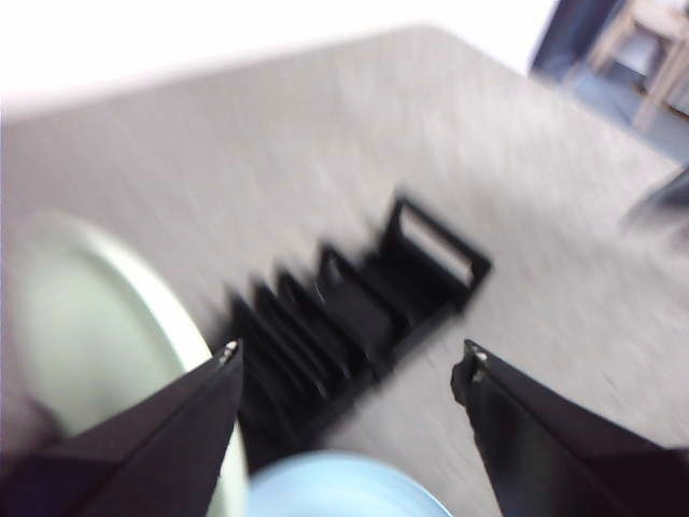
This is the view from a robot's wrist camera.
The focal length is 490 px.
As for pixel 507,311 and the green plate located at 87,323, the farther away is pixel 507,311.
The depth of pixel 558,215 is sixty-five centimetres.
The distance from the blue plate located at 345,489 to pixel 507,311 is twenty-six centimetres.
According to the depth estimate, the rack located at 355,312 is forty-four centimetres from the camera.
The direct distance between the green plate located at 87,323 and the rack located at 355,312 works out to twenty-two centimetres.
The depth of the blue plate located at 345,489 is thirty-six centimetres.
